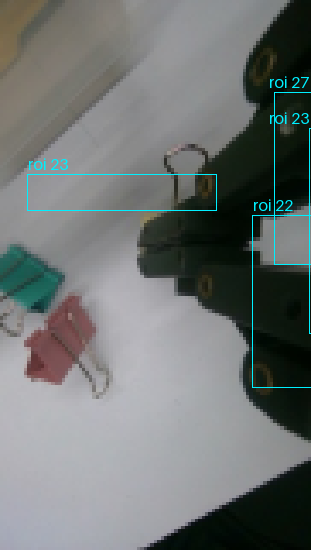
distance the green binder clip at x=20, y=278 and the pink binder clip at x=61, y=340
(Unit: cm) 5.2 centimetres.
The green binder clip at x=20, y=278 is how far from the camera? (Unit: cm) 16.8 centimetres.
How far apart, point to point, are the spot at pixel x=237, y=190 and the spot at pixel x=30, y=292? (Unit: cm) 13.9 centimetres.
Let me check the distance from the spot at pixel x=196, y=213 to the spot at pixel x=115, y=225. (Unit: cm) 9.7 centimetres.
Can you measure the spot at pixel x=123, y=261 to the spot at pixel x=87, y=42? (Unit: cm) 13.6 centimetres.
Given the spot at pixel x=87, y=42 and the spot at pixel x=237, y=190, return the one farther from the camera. The spot at pixel x=87, y=42.
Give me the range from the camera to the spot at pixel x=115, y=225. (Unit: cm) 16.9 centimetres.
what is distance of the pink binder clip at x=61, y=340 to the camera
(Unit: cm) 14.2 centimetres.
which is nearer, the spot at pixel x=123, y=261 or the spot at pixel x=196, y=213 The spot at pixel x=196, y=213.
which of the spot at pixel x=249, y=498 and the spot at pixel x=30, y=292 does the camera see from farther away The spot at pixel x=249, y=498.
